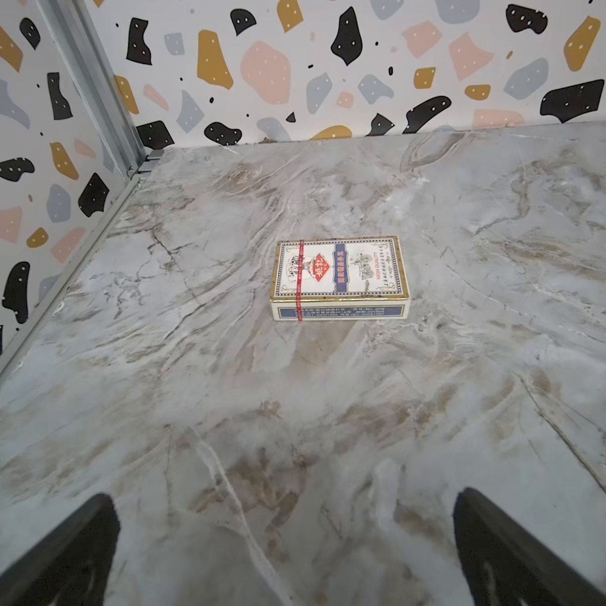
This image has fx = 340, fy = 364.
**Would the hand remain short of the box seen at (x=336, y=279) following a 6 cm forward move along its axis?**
Yes.

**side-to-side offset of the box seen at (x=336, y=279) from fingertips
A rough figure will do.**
Right 3 cm.

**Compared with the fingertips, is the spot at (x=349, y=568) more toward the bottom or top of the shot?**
Bottom.

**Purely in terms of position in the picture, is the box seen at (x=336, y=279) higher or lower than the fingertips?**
Higher.

